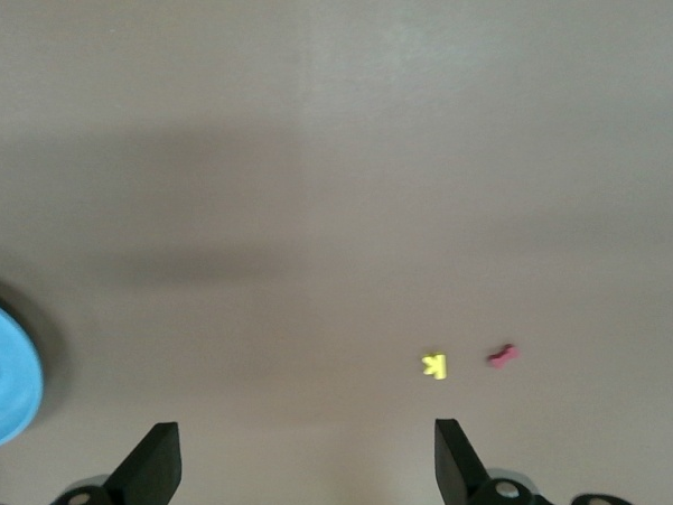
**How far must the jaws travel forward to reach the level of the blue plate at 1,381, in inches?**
10.7 inches

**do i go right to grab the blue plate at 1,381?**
no

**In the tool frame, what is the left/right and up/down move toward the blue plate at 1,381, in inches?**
13.0 inches left, 3.4 inches down

